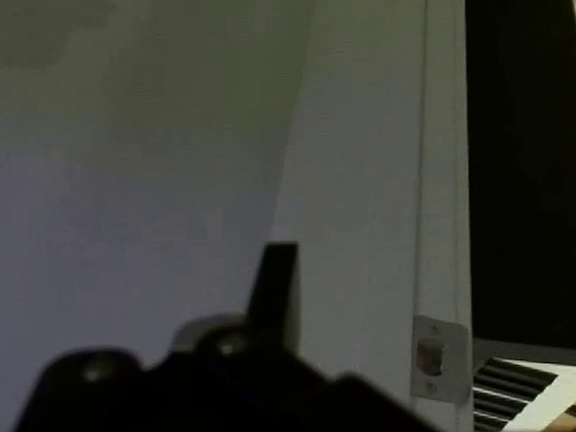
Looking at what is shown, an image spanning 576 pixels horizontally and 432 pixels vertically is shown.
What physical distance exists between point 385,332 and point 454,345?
0.04 m

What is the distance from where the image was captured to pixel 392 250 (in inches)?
20.43

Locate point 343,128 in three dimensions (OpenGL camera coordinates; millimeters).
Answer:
(45, 70, -596)

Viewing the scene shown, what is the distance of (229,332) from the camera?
0.12 metres

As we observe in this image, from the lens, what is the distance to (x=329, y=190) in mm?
559

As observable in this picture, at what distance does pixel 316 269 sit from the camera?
520 millimetres

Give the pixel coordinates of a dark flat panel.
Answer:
(545,177)

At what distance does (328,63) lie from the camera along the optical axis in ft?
2.12

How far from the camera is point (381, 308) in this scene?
1.612 ft

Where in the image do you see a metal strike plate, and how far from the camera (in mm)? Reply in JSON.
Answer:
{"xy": [439, 357], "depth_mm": 471}

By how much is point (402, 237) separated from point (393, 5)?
0.28 m

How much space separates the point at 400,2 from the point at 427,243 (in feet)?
0.93

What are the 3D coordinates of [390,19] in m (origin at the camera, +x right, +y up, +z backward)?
(0.096, 0.184, -0.682)

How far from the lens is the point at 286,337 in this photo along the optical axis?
0.439 feet

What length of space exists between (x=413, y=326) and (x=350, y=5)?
34.5cm

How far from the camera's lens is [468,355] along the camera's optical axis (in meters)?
0.48
